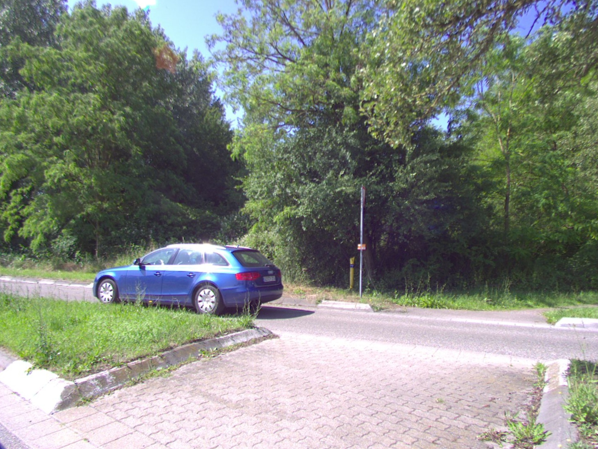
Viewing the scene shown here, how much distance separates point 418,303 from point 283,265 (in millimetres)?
4314

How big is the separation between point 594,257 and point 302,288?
36.1ft

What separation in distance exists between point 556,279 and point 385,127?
11916 mm

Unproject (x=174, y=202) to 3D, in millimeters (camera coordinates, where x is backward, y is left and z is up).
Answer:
(-24975, 7514, 1299)

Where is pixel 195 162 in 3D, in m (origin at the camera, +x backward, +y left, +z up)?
(-31.96, 8.00, 4.61)

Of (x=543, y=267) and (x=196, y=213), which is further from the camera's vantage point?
(x=196, y=213)

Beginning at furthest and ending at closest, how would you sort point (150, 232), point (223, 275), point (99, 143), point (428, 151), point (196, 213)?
1. point (99, 143)
2. point (196, 213)
3. point (150, 232)
4. point (428, 151)
5. point (223, 275)

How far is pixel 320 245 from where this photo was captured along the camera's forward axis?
1513cm

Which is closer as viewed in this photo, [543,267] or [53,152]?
[543,267]

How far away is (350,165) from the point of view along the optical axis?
11.9 metres

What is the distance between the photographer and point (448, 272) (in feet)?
47.6

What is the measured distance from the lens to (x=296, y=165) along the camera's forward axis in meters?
14.2

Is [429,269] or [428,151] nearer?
[428,151]

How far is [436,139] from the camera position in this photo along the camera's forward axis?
38.1 ft

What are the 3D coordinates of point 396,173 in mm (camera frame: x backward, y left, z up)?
(-12821, -3047, 1541)

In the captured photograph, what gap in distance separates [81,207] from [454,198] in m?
17.2

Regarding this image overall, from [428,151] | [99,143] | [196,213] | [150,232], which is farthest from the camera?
[99,143]

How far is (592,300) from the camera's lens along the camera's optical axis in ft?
37.1

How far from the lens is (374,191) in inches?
452

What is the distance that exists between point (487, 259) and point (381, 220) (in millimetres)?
3757

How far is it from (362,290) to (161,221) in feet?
46.9

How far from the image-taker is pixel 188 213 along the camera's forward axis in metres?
22.6

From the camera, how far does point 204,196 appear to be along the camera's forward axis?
2816 centimetres
